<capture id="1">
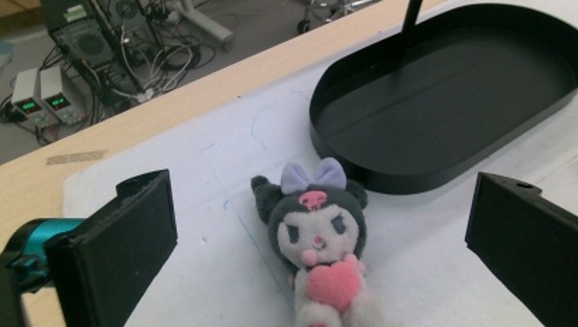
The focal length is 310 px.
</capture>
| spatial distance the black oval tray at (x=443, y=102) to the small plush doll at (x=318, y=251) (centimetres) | 21.6 |
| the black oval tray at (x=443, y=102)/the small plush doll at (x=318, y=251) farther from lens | black oval tray |
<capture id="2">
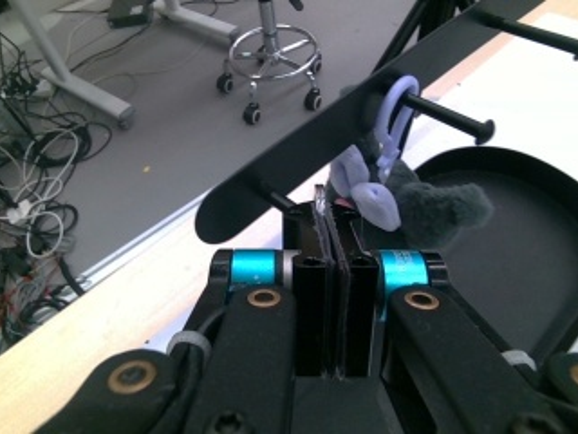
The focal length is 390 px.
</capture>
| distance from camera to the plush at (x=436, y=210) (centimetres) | 16.5 |
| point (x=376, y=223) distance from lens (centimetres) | 17.9 |
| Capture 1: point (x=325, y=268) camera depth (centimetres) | 17.1 |
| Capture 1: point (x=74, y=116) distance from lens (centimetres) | 126.9 |
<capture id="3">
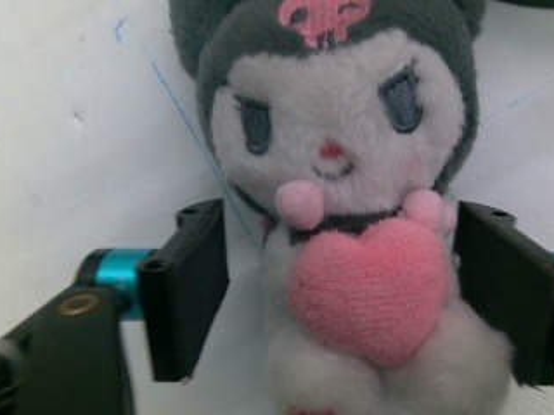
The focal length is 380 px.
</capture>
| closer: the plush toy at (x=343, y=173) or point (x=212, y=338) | plush toy at (x=343, y=173) |
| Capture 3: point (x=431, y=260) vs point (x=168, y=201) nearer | point (x=431, y=260) |
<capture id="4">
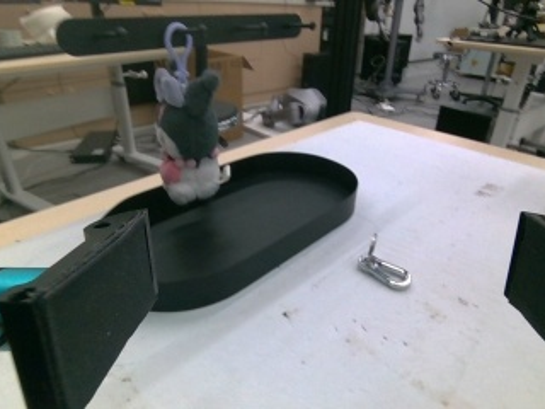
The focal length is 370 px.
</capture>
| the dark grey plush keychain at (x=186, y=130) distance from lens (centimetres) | 32.4 |
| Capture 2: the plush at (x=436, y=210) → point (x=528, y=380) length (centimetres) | 11.2 |
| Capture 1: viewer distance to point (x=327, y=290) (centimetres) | 16.3 |
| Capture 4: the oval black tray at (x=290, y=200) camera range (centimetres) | 43.8 |
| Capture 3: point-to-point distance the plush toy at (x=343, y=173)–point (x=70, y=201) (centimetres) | 10.5 |
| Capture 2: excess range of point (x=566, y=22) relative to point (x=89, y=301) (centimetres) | 15.1 |
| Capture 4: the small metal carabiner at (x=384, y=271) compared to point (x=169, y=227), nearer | small metal carabiner at (x=384, y=271) |
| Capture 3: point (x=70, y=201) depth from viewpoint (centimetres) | 13.4 |
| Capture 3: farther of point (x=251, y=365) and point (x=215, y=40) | point (x=251, y=365) |
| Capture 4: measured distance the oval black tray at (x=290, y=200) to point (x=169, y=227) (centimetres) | 14.0 |
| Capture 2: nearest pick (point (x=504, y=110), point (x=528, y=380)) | point (x=528, y=380) |
